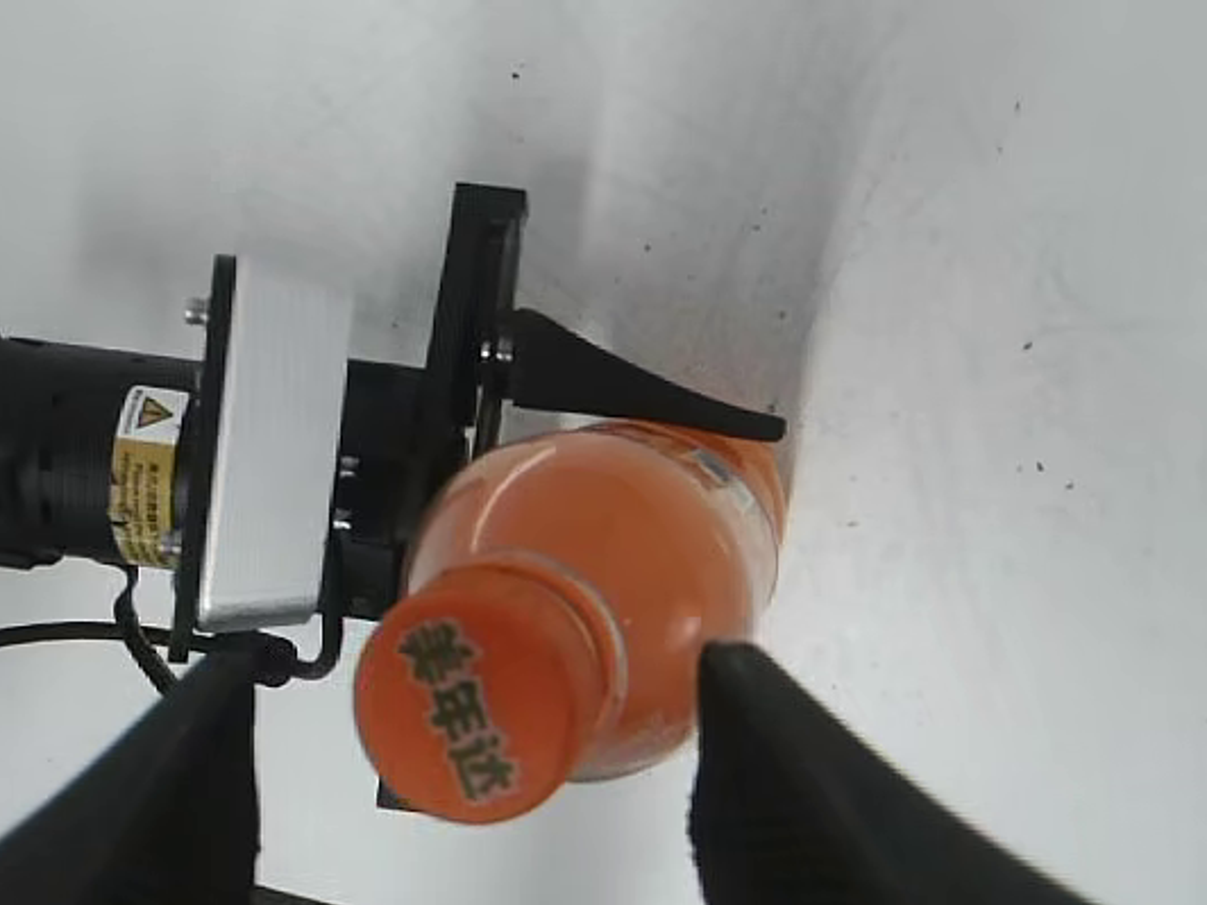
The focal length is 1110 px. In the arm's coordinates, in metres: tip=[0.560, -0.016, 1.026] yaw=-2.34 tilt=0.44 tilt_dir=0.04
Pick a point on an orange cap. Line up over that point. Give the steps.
Orange cap: at (486, 679)
Where the gripper would land: (504, 708)
Gap right in the image ~ -0.003 m
Gap up in the image ~ 0.003 m
Image right, in the arm's axes = (cos(yaw), sin(yaw)) = (cos(-2.34), sin(-2.34)) = (-0.696, -0.718)
Image up, in the arm's axes = (-sin(yaw), cos(yaw)) = (0.718, -0.696)
Move = gap right * image right + gap up * image up = -0.003 * (-0.696, -0.718) + 0.003 * (0.718, -0.696) = (0.004, 0.000) m
New position = tip + move = (0.560, -0.016) + (0.004, 0.000) = (0.564, -0.016) m
Distance to move = sqrt(0.004**2 + 0.000**2) = 0.004 m
Lined up before moving (within 0.02 m)? 0.004 < 0.02, so yes
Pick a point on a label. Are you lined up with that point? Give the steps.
Label: at (148, 432)
Where the gripper would land: (504, 708)
Gap right in the image ~ -0.128 m
Gap up in the image ~ 0.023 m
Image right, in the arm's axes = (cos(yaw), sin(yaw)) = (cos(-2.34), sin(-2.34)) = (-0.696, -0.718)
Image up, in the arm's axes = (-sin(yaw), cos(yaw)) = (0.718, -0.696)
Move = gap right * image right + gap up * image up = -0.128 * (-0.696, -0.718) + 0.023 * (0.718, -0.696) = (0.106, 0.076) m
New position = tip + move = (0.560, -0.016) + (0.106, 0.076) = (0.666, 0.060) m
Distance to move = sqrt(0.106**2 + 0.076**2) = 0.130 m
Lined up (within 0.02 m)? 0.130 >= 0.02, so no
